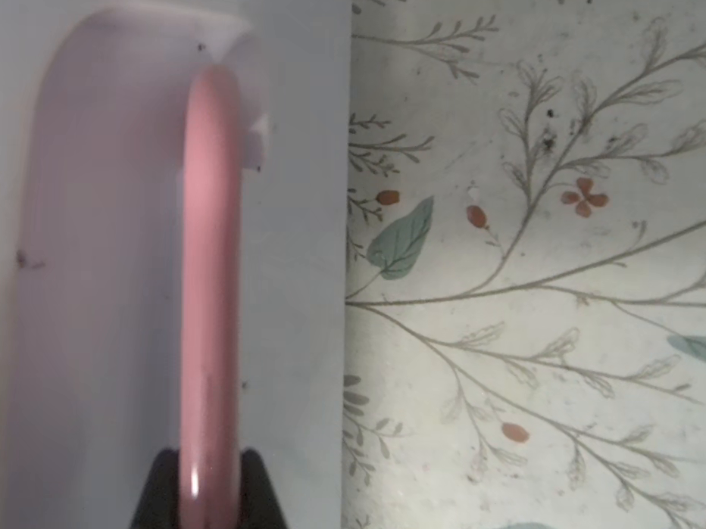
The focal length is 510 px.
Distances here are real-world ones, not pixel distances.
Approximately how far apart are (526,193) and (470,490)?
0.10m

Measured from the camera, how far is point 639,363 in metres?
0.20

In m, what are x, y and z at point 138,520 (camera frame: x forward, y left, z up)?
(0.074, 0.032, -0.035)

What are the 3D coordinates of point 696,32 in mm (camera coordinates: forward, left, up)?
(189, -105, 71)

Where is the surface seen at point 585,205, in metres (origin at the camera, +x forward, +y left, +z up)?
(0.198, -0.074, 0.020)

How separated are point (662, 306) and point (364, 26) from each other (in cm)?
13.3

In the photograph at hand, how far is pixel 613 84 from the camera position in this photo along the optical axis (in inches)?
7.60

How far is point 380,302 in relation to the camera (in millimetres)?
210

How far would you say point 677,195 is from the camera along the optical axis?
19.5cm

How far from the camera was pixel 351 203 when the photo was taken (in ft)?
0.68

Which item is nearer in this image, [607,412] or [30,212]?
[30,212]

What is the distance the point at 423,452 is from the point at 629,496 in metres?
0.06

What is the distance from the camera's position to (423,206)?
0.20 metres

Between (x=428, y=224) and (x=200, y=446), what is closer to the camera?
(x=200, y=446)

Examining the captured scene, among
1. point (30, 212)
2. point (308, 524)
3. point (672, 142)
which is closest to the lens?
point (30, 212)

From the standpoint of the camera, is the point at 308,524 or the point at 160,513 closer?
the point at 160,513

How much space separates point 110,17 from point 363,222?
145 mm

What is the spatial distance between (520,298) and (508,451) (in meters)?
0.05

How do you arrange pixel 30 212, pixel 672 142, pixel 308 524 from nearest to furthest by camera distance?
pixel 30 212, pixel 308 524, pixel 672 142

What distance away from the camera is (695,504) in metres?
0.20

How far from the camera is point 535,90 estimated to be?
0.20 meters

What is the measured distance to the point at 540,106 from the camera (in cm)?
19.6
